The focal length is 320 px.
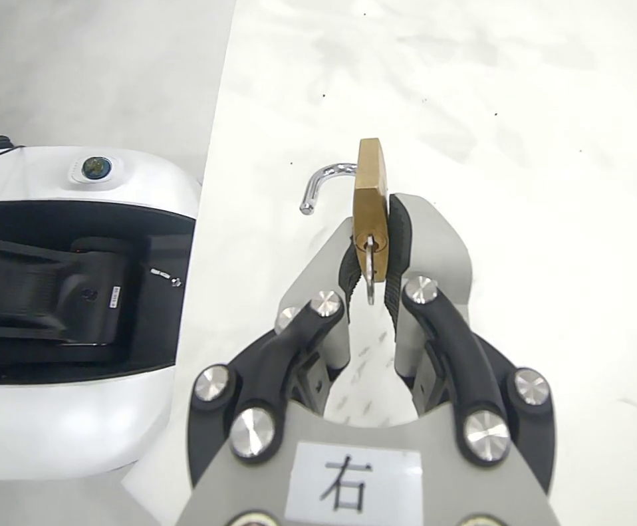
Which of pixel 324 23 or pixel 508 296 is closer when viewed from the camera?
pixel 508 296

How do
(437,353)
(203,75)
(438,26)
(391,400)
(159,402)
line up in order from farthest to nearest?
(203,75) → (159,402) → (438,26) → (391,400) → (437,353)

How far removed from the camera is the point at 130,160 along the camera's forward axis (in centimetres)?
64.6

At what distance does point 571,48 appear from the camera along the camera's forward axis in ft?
0.864

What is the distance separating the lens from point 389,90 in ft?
0.878

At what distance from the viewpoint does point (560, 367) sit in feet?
0.651

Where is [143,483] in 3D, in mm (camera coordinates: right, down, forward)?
(-104, 131, 209)

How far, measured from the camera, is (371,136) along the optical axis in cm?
25.6

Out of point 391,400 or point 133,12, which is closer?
point 391,400

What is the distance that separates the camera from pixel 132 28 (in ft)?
3.628

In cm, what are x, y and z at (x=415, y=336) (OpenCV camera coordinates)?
(2.6, 1.9, 8.3)

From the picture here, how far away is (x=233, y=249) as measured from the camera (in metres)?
0.247

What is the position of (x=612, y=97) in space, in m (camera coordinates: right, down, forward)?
(0.287, -0.159, 0.245)

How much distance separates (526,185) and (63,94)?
1.389 meters

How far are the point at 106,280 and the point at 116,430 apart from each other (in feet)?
0.846

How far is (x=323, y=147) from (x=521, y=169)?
168mm

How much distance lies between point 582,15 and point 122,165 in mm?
779

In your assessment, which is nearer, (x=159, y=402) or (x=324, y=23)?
(x=324, y=23)

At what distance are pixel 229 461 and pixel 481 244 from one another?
8.39 inches

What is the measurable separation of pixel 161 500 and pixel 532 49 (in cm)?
47.8

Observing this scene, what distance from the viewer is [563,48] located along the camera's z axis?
0.264m

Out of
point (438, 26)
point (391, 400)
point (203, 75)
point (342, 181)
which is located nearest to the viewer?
point (391, 400)

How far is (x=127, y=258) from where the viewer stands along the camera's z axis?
0.660 m
